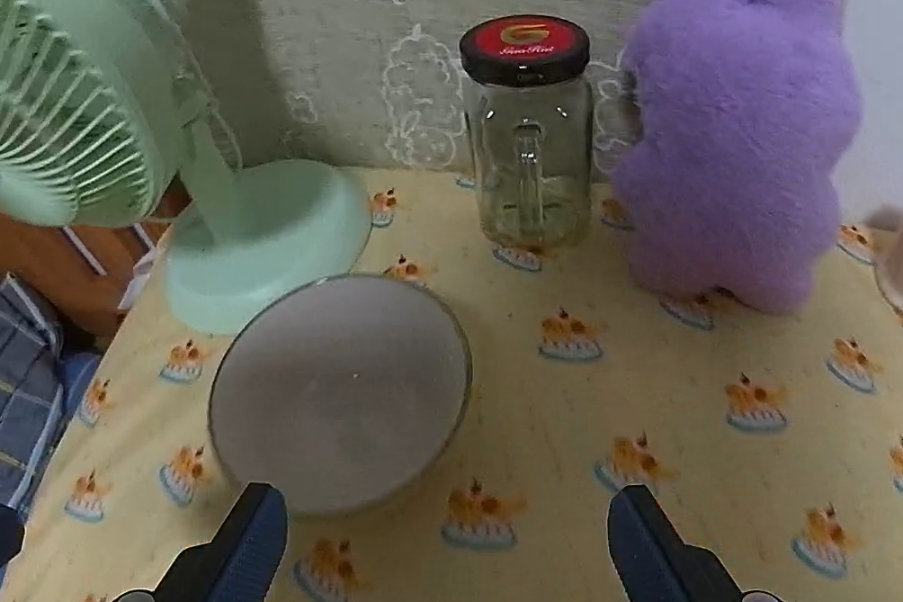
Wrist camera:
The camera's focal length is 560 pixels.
Distance of the purple plush at [737, 56] relative to the smaller bowl at [342, 389] in cm? Leave out the unit. -> 27.2
closest to cam between the green fan and the smaller bowl at [342, 389]? -> green fan
i wonder if the smaller bowl at [342, 389] is wider than 7.2 centimetres
(Y/N) -> Y
